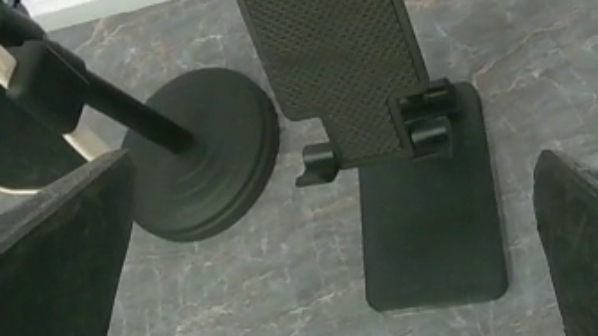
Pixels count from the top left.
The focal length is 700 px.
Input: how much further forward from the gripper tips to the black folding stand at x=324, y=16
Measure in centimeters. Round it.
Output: 12
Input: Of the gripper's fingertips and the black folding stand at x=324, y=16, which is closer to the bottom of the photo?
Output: the gripper's fingertips
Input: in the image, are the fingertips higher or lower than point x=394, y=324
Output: higher
